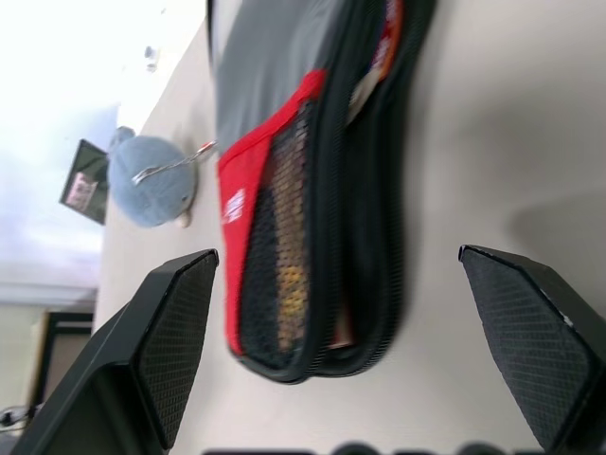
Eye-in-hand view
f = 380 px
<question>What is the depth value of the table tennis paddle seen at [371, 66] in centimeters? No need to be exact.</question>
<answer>15 centimeters</answer>
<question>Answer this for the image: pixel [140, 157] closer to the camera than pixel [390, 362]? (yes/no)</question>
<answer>no</answer>
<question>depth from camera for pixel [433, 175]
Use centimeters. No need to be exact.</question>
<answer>13 centimeters</answer>
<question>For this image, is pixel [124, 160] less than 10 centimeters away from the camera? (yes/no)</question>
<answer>no</answer>
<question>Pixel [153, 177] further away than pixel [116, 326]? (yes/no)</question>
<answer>yes</answer>
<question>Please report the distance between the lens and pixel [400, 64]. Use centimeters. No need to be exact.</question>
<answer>15 centimeters</answer>
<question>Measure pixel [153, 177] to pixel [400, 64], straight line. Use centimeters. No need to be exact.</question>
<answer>24 centimeters</answer>
